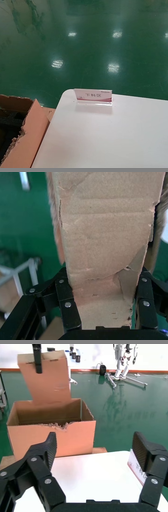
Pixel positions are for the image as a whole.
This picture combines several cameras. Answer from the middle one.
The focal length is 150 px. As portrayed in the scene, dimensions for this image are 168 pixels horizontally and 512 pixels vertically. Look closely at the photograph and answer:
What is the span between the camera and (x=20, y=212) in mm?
1580

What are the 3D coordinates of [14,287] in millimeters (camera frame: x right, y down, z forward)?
(-640, 286, 1431)

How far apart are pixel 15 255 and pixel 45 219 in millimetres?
771

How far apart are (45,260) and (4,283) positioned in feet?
1.802

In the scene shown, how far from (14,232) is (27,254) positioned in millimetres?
288

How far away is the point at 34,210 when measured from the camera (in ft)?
4.916

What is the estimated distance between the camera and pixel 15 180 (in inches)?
56.06

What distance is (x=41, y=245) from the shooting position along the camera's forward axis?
1693 mm

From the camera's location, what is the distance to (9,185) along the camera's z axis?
1.473 m

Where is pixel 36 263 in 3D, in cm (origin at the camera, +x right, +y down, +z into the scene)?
(-52.5, 8.9, 174.2)

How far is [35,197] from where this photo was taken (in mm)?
1420

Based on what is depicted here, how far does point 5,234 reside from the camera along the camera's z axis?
1.849 metres

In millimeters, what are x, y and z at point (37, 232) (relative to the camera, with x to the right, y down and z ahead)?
(-477, -243, 1621)

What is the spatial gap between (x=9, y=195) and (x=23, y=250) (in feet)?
2.033

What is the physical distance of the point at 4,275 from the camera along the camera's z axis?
4.781 ft

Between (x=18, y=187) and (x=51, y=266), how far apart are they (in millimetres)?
864

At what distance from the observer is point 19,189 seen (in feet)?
4.758

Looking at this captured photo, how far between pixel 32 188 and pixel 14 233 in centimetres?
60.7
